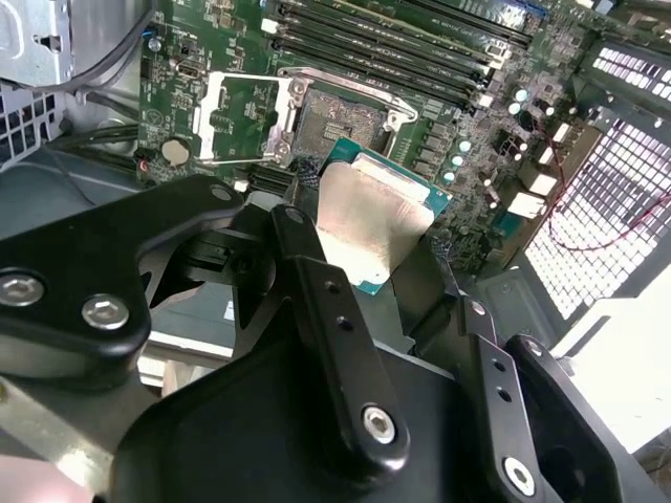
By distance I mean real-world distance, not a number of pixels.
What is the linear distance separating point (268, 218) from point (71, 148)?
0.985 ft

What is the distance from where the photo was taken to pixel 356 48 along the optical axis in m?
0.272

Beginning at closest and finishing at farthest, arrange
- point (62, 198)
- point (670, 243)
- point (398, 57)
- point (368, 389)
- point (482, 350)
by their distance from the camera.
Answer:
point (368, 389)
point (482, 350)
point (670, 243)
point (398, 57)
point (62, 198)

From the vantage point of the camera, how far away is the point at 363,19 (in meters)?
0.261

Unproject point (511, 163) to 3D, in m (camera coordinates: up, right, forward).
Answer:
(0.066, 0.136, 0.318)

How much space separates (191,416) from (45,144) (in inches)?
13.12

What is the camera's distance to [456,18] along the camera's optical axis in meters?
0.258

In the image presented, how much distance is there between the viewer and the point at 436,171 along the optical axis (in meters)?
0.323

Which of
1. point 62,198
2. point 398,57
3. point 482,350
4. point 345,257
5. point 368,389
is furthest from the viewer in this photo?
point 62,198

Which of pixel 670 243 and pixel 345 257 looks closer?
pixel 345 257

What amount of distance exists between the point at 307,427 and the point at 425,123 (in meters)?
0.276

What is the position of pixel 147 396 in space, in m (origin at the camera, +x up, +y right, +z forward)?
(-0.023, -0.029, 0.064)

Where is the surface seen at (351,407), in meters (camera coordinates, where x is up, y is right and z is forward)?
(-0.023, 0.003, 0.061)

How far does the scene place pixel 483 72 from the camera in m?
0.278

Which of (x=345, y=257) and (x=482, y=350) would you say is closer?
(x=482, y=350)

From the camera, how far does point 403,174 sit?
142 millimetres

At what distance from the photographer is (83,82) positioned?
231mm

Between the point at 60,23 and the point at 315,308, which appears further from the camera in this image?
the point at 60,23

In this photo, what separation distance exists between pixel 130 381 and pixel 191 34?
0.889 feet

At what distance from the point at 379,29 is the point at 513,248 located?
0.638 feet

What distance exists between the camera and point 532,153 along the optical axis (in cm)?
31.1

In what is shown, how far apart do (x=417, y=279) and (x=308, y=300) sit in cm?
7.2

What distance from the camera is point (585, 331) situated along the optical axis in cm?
23.8
